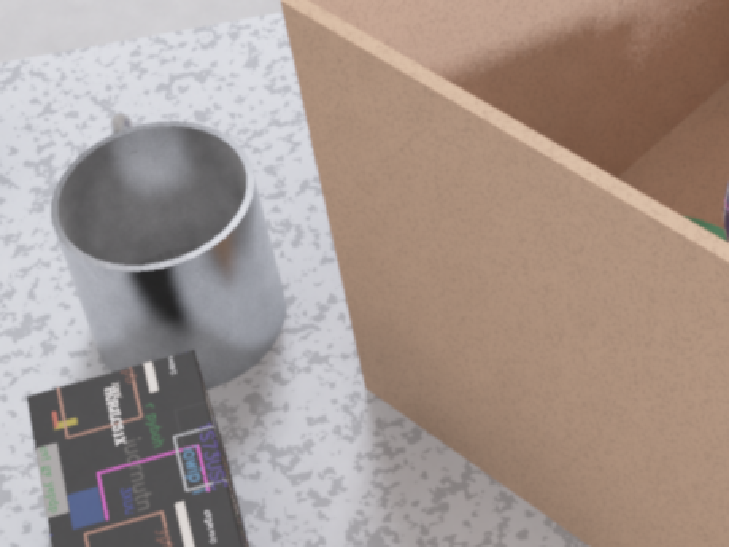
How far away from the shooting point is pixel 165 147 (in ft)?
3.05

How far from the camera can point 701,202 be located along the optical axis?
0.95 meters

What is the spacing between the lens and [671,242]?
25.89 inches

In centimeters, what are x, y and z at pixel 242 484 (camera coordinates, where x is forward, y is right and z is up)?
(88.7, -5.1, -8.8)

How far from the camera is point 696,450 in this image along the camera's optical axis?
729 millimetres

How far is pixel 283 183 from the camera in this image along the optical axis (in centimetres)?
100.2

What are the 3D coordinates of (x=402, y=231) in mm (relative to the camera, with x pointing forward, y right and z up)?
(792, 14, 16)

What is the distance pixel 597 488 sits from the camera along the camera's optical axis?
80.4cm

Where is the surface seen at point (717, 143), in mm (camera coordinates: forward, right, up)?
(976, 163, 60)

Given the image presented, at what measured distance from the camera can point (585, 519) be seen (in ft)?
2.72

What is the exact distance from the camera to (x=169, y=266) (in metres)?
0.86

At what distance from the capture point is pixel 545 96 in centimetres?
89.3
